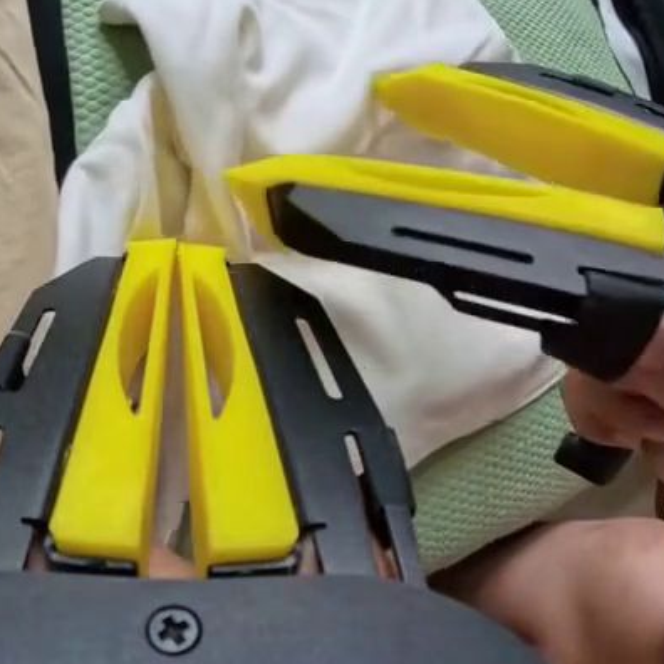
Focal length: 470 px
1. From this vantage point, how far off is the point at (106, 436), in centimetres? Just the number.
7.1
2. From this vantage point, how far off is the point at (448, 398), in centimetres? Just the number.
32.4
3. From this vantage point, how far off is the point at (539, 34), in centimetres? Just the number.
41.2
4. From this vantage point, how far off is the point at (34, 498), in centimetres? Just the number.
5.9
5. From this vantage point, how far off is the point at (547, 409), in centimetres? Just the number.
36.9
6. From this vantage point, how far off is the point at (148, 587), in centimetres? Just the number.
5.1
